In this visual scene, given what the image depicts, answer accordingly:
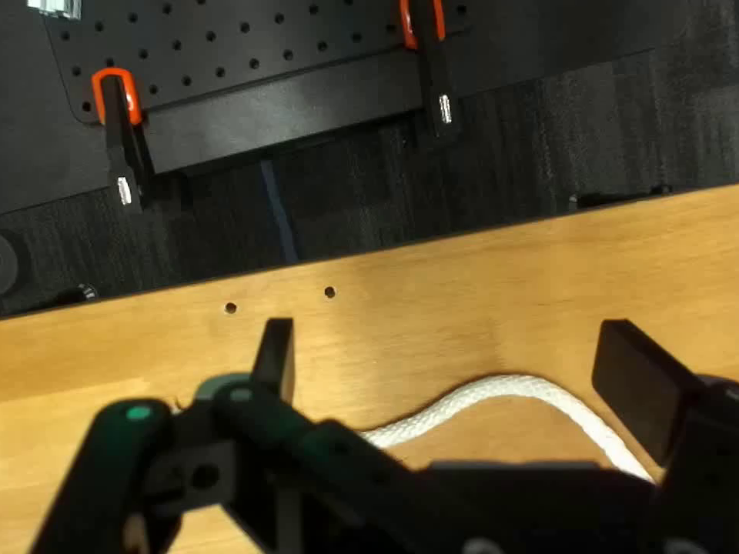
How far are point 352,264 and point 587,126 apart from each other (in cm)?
96.8

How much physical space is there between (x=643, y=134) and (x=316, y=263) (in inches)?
41.17

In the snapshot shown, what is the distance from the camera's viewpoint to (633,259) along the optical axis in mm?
450

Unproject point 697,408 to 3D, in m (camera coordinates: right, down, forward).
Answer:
(0.064, 0.026, 0.113)

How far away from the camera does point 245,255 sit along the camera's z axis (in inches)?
50.22

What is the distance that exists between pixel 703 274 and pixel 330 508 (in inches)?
17.91

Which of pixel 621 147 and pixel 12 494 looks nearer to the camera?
pixel 12 494

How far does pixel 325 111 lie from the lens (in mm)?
431

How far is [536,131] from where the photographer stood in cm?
122.8

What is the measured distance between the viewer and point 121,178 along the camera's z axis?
0.404 metres

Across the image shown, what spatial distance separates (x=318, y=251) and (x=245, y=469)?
3.833ft

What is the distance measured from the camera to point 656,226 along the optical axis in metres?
0.446

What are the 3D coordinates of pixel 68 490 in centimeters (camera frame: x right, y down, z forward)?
(-4.7, 3.3, 8.5)

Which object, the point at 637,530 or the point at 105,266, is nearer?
the point at 637,530

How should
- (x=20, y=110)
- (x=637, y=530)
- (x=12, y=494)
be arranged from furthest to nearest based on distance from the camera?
(x=12, y=494) → (x=20, y=110) → (x=637, y=530)

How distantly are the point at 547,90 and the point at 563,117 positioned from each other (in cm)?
6.6

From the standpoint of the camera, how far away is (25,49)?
418mm

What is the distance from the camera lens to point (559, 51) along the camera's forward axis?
0.428 metres

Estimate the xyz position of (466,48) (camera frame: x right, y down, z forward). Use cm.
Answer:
(7.1, -17.1, 42.6)

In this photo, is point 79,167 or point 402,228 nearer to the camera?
point 79,167

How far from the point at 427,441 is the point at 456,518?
41.0 cm

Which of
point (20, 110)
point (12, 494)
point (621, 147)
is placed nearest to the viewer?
point (20, 110)

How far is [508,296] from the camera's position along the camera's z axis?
0.451m
